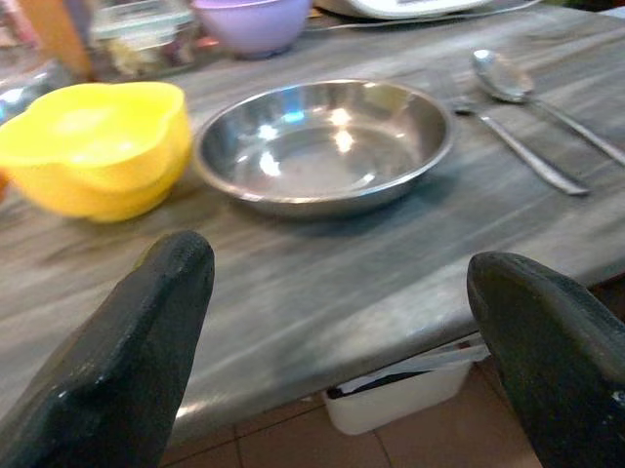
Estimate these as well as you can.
[request] Depth to the steel bowl at x=322, y=141, please. I need it in centimeters.
[reply] 26.7
[request] If I drew a straight line from the steel bowl at x=322, y=141 to the spot at pixel x=21, y=319, how long would it be? I need it in centimeters.
[reply] 19.3
[request] If I'm looking through this camera, how far away is the spot at pixel x=21, y=319? I need it in centimeters.
[reply] 18.2
[request] Depth of the spot at pixel x=194, y=282 from the viewer? I need it in centimeters.
[reply] 8.5
[request] What's the distance to the spot at pixel x=17, y=58 from the camera position? I need it in centimeters.
[reply] 32.9
[request] Length of the straight line joining the spot at pixel x=194, y=282 and the spot at pixel x=125, y=225? I need it in centimeters.
[reply] 16.7
